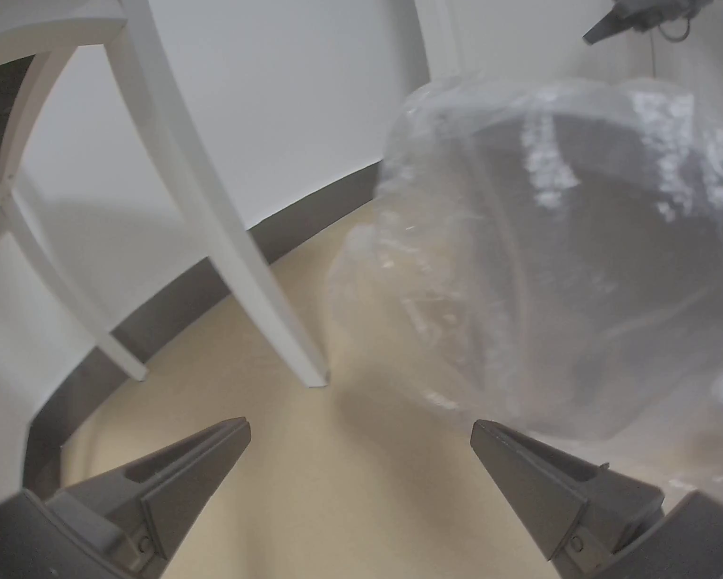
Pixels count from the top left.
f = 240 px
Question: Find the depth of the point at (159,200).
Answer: Maybe 13.4 in.

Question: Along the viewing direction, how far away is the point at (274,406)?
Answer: Somewhere near 10.2 in.

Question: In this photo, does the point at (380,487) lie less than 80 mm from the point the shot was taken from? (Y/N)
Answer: N

